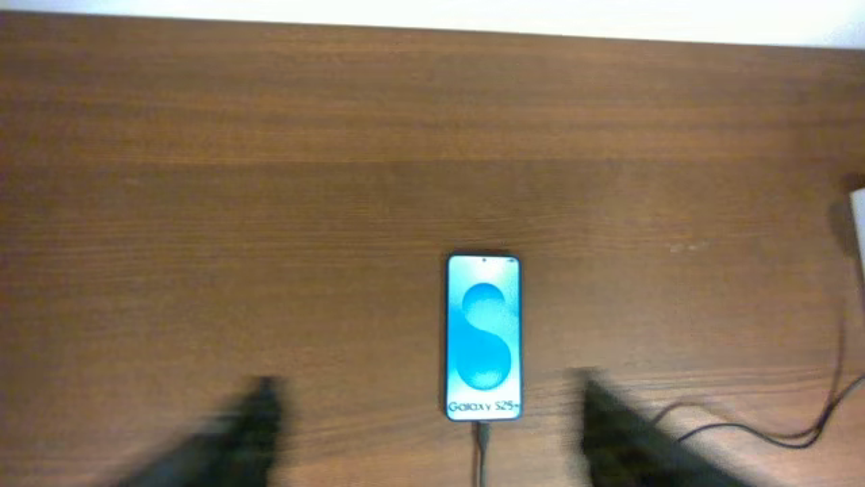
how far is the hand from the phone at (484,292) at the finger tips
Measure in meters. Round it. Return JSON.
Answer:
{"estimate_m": 0.34}
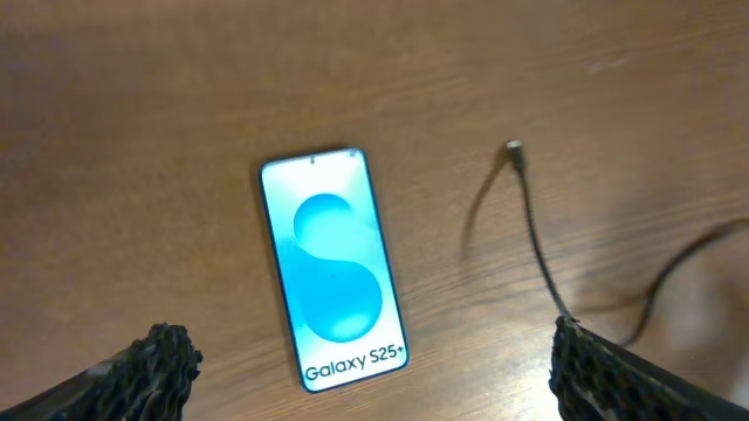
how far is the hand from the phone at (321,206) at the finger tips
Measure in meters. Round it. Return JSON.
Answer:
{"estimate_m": 0.18}
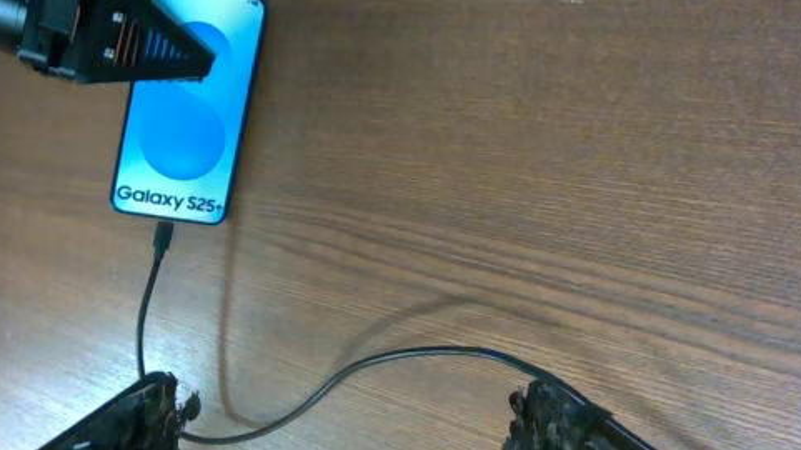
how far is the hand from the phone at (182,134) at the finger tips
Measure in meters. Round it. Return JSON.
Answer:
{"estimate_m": 0.30}
